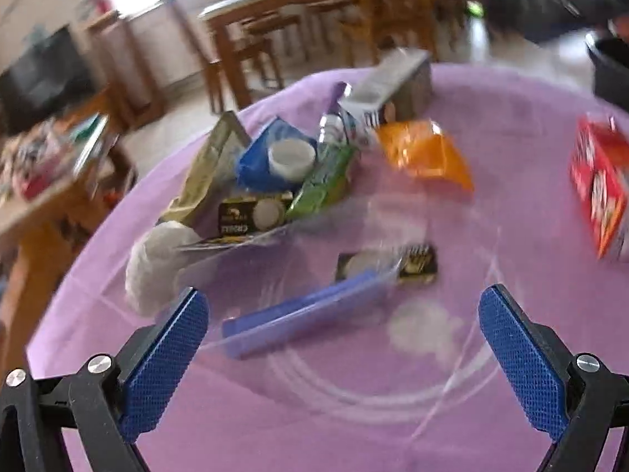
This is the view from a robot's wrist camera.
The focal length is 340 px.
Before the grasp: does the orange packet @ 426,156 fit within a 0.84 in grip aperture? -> no
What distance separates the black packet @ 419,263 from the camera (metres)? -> 0.193 m
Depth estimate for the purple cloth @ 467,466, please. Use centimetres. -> 10.6 cm
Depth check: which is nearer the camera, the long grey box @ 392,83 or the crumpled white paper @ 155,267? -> the crumpled white paper
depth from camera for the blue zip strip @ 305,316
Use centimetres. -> 17.3 cm
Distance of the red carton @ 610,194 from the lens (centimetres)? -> 14.9 cm
